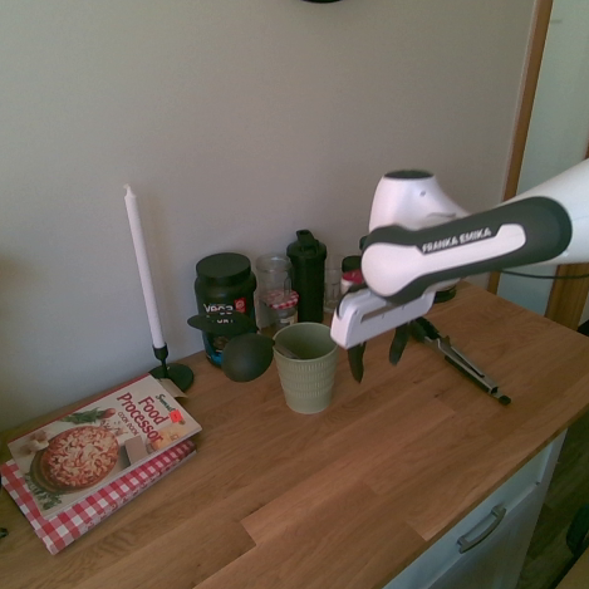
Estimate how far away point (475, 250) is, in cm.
50.7
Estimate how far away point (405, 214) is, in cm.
67.3
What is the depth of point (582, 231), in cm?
44.9
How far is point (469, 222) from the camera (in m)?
0.504
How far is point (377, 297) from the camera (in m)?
0.745
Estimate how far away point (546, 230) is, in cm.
45.4
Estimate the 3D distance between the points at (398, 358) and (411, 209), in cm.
30.6
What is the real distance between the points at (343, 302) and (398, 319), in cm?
12.7
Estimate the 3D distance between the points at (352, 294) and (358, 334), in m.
0.069
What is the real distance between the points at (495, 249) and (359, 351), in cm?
34.7
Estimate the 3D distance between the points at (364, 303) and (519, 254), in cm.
28.8
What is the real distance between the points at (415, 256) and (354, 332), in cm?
22.2
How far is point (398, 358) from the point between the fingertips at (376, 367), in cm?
4.4
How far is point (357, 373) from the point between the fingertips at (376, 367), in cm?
5.0
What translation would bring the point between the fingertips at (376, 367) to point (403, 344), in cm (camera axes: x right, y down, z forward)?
4.8, -4.0, -0.2
